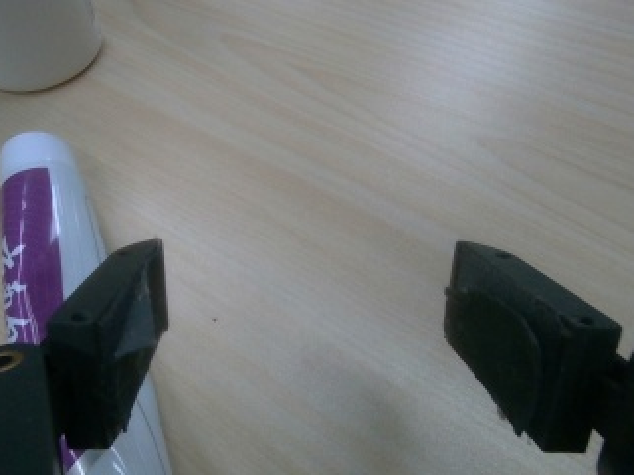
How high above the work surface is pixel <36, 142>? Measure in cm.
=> Its height is 2.8 cm.
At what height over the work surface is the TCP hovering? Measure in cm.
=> I'd estimate 4.4 cm.
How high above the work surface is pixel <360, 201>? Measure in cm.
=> Its height is 0.0 cm.
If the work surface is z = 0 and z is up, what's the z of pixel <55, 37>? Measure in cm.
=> It's 2.5 cm up.
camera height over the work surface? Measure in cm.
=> It's 14.3 cm up.
